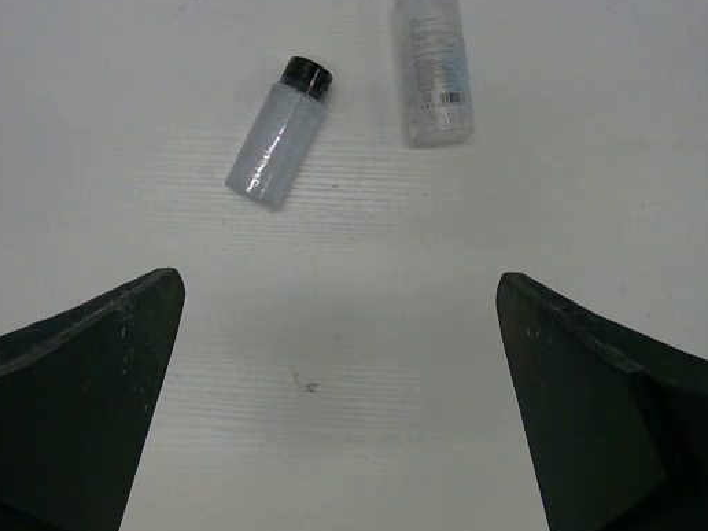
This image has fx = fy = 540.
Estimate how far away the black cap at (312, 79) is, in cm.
31.7
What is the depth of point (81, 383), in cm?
9.7
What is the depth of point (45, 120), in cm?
33.5
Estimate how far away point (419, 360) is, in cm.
34.6
